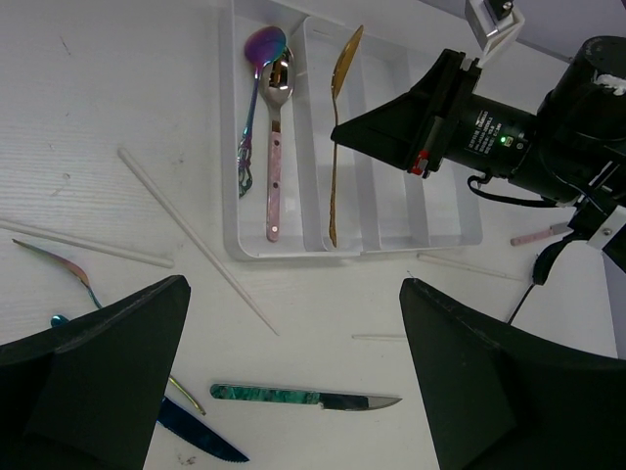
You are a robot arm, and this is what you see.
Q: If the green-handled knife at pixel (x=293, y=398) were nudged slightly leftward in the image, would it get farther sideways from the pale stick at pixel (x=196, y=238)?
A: no
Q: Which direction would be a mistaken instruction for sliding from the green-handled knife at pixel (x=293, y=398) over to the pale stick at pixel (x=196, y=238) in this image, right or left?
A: right
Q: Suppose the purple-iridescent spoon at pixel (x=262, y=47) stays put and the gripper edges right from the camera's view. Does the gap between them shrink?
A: no
